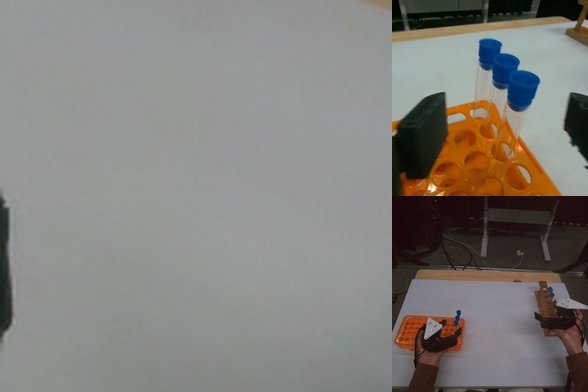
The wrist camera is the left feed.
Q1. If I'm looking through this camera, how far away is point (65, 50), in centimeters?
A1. 35.9 cm

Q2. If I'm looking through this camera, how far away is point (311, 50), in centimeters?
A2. 34.6 cm

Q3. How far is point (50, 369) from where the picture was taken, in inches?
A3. 9.3 in

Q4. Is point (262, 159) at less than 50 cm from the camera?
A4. Yes

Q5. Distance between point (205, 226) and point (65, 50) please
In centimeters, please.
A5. 14.5 cm

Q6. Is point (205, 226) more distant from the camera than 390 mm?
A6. No

